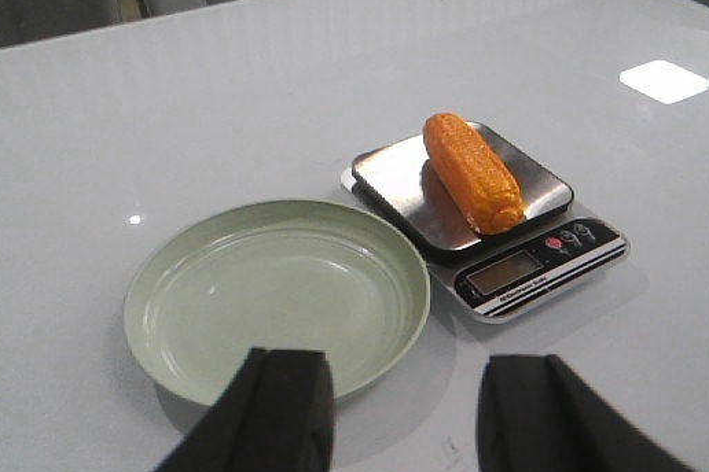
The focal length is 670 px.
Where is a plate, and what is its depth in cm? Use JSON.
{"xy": [290, 273], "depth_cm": 48.9}
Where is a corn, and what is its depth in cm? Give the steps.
Pixel: (482, 187)
Opposite edges: (447, 187), (496, 155)
Apparent size = √((496 − 447)² + (187 − 155)²) = 59 px
Actual size ≈ 4.2 cm
Distance from the camera = focal length × actual size / apparent size = 670 × 4.2 / 59 = 47.7 cm
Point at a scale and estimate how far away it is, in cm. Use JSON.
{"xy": [500, 276], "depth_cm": 46.8}
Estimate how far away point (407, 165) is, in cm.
54.6
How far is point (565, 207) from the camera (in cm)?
52.0
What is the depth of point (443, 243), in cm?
47.2
